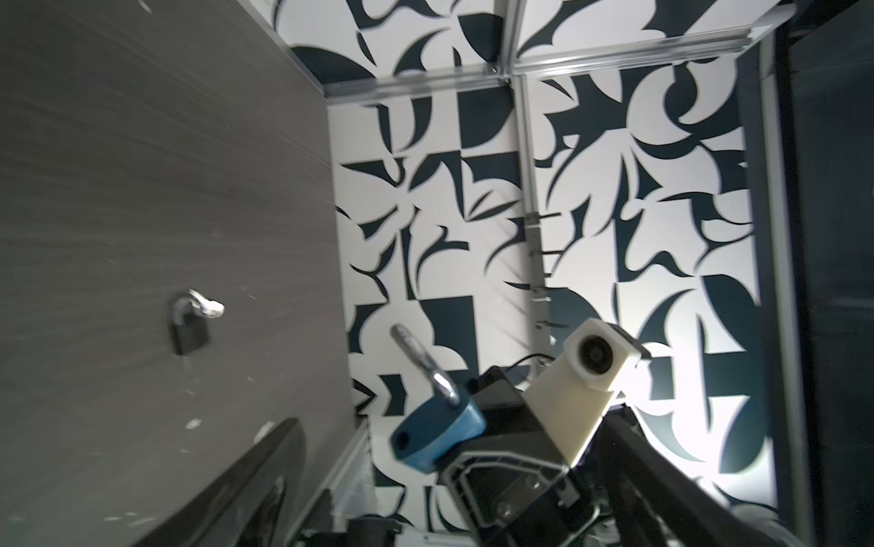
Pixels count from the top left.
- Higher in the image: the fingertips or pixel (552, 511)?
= The fingertips
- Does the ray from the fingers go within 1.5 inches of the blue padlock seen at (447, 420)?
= Yes
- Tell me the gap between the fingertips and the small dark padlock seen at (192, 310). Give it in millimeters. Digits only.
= 350
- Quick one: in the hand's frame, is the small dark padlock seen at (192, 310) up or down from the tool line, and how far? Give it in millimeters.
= 99 down
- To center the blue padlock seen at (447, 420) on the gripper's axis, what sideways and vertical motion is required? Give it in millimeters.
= 1 right and 23 down
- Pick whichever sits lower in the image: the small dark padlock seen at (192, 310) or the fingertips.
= The fingertips
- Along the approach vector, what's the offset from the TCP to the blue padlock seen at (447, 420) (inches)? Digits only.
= 0.9
